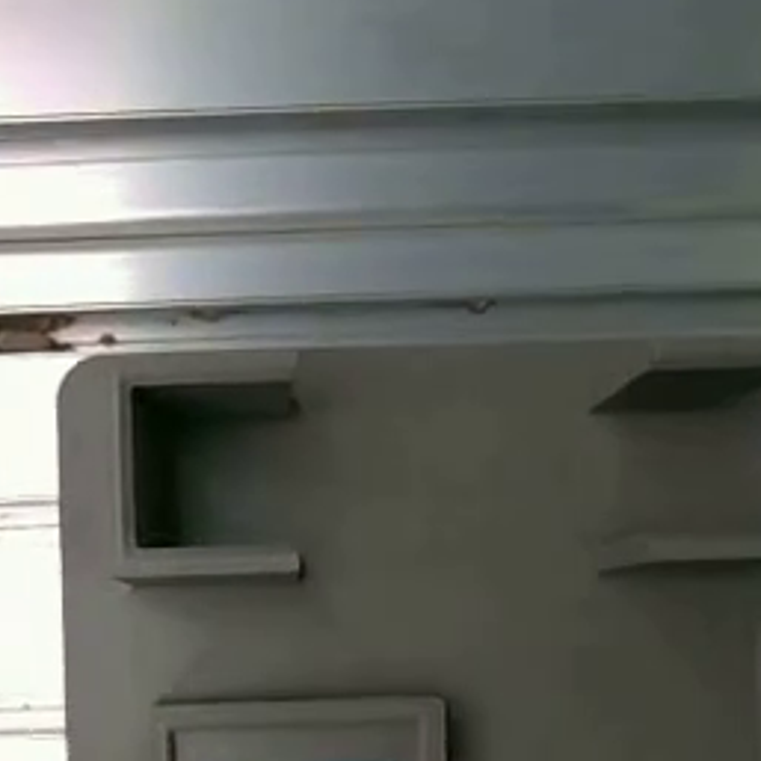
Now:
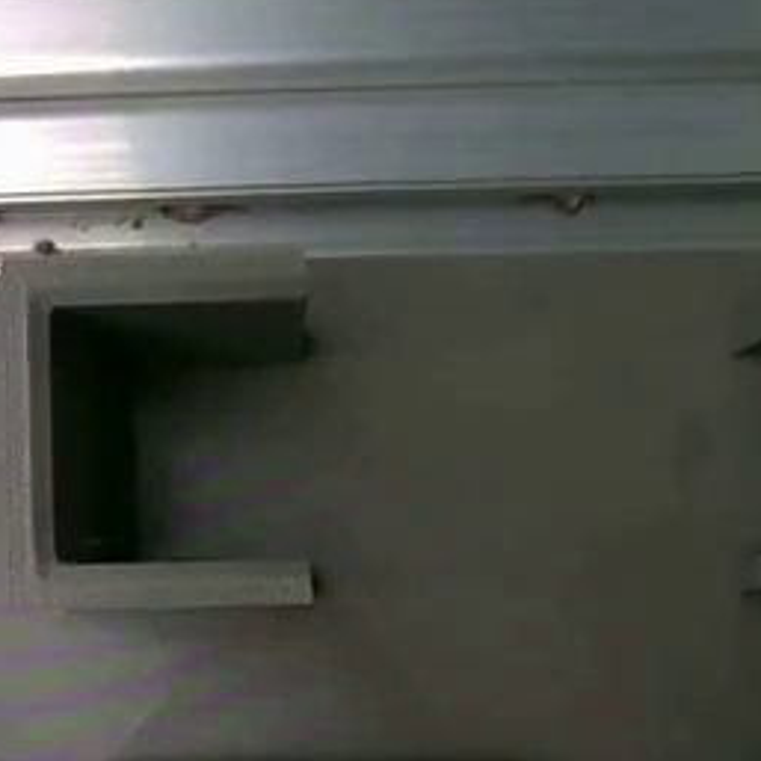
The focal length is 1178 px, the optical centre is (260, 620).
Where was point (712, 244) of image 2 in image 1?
[575, 335]
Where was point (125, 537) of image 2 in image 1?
[171, 532]
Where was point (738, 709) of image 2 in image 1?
[596, 655]
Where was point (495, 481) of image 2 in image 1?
[425, 499]
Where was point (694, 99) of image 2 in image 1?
[560, 236]
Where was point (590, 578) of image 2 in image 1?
[492, 566]
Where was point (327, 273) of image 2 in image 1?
[307, 358]
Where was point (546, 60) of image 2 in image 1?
[457, 210]
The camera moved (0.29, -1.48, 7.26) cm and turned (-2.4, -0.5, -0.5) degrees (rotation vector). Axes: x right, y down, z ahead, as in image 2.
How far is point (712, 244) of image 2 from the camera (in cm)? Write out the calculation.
In image 1: (575, 335)
Lens distortion: small
Without the rotation = (575, 335) rotated by (2.4, 0.5, 0.5) degrees = (592, 284)
Disparity in x = 592 - 712 = -120 px
Pixels from centre = 592 - 260 = 332 px
Depth = (focal length * move right - pixels from centre * move ahead) / disparity = (1178 * 0.29 - 332 * 7.26) / (-120) = (341.62 - 2410.32) / (-120) = -2068.7 / (-120) = 17.2 cm
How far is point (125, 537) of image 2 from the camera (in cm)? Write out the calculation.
In image 1: (171, 532)
Lens distortion: small
Without the rotation = (171, 532) rotated by (2.4, 0.5, 0.5) degrees = (182, 482)
Disparity in x = 182 - 125 = 57 px
Pixels from centre = 182 - 260 = -78 px
Depth = (focal length * move right - pixels from centre * move ahead) / disparity = (1178 * 0.29 - (-78) * 7.26) / 57 = (341.62 - (-566.28)) / 57 = 907.9 / 57 = 15.9 cm
